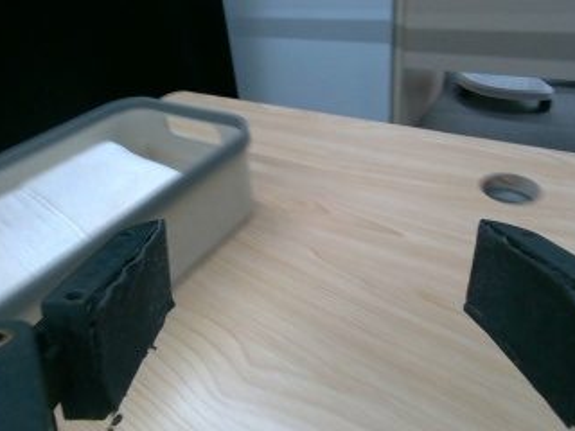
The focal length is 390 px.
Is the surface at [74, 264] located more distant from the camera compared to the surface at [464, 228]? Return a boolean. false
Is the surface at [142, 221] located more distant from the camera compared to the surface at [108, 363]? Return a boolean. true
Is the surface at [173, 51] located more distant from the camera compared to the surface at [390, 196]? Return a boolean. true
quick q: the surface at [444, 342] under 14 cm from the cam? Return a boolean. false
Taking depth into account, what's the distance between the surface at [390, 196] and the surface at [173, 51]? 114.1 cm
